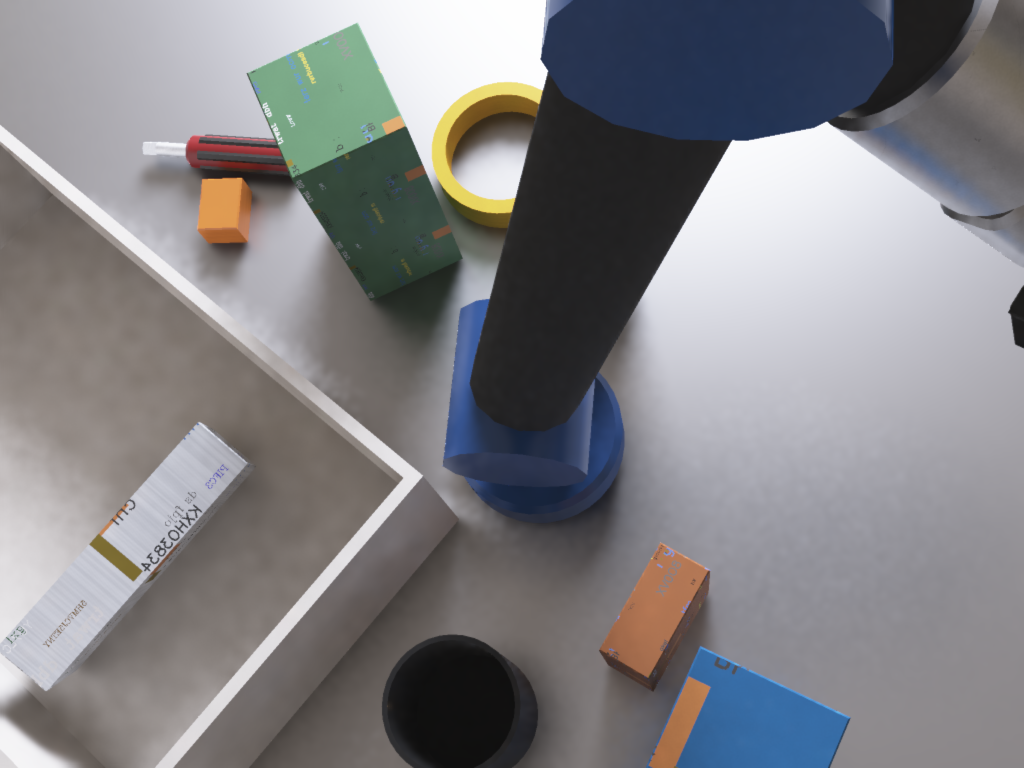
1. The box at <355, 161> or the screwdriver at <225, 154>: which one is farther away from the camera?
screwdriver
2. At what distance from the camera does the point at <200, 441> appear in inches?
30.6
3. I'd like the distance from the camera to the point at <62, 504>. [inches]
34.6
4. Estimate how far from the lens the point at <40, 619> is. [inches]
29.9
